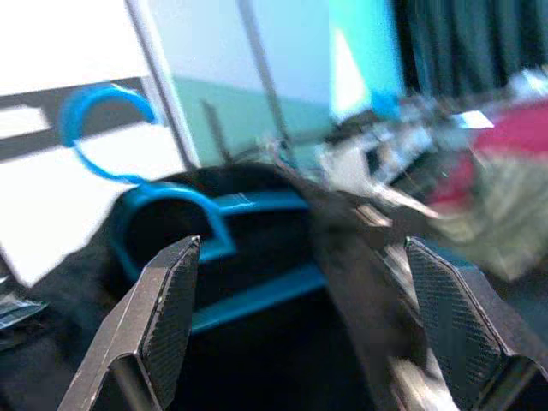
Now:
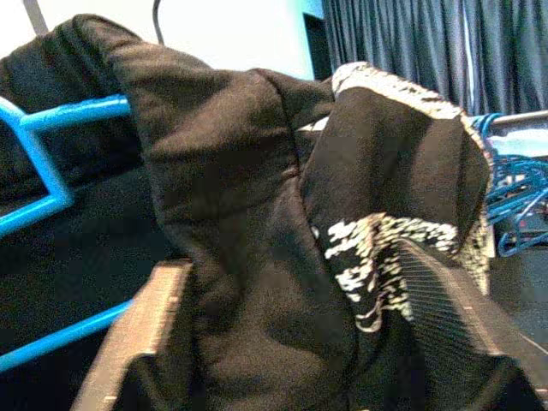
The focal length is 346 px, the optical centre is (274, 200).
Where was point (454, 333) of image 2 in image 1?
on the gripper
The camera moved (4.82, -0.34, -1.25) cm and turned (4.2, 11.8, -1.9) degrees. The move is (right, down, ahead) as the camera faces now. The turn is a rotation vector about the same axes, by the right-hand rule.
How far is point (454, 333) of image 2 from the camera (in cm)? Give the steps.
Same point in image 1: it moves with the camera, so can't triangulate
Estimated depth: about 7.5 cm
